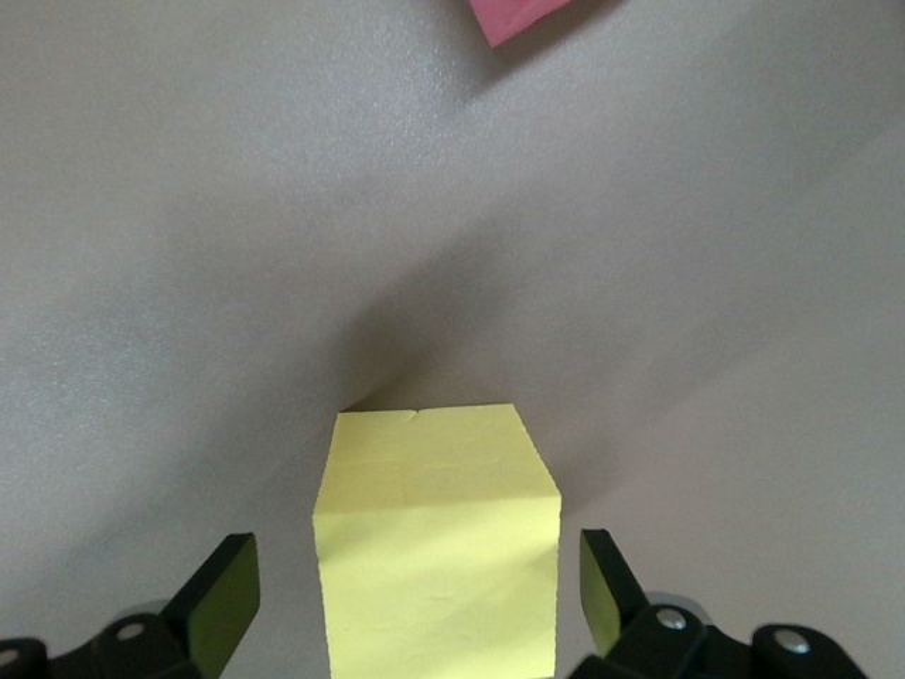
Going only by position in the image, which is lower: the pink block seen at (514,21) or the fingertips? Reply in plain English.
In the image, the fingertips appear lower than the pink block seen at (514,21).
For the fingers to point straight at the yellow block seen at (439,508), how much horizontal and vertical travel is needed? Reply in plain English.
Lining up the fingers on the yellow block seen at (439,508) means moving them 0.6 cm right and 2.0 cm up.
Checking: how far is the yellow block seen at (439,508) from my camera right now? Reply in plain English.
The range from the camera to the yellow block seen at (439,508) is 13.9 cm.
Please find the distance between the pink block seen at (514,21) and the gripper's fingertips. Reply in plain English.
The pink block seen at (514,21) sits 14.7 cm from the gripper's fingertips.
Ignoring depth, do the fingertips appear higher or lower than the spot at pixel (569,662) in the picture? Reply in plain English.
In the picture, the fingertips appear higher than the spot at pixel (569,662).
